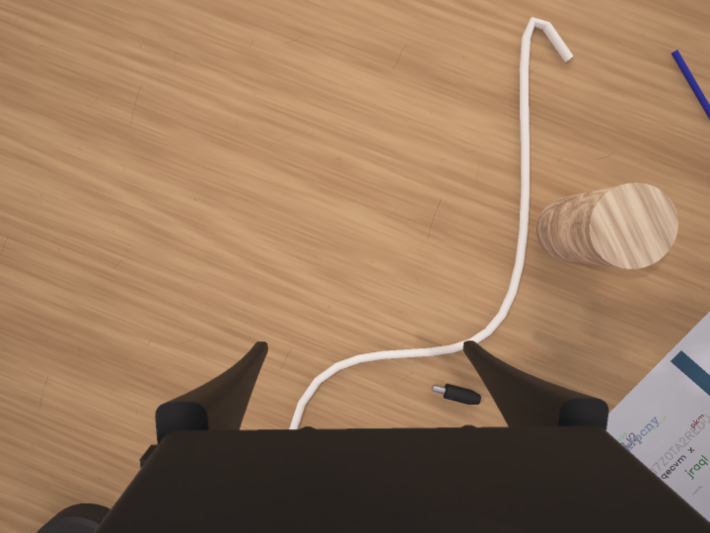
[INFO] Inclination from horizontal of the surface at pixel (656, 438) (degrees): 0
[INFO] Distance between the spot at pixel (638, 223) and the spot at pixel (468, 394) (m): 0.168
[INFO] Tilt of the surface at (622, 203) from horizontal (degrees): 0
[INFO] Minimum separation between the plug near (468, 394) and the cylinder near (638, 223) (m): 0.123
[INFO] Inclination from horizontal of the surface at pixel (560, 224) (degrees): 90
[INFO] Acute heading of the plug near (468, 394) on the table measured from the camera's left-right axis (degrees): 14
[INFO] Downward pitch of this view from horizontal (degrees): 85
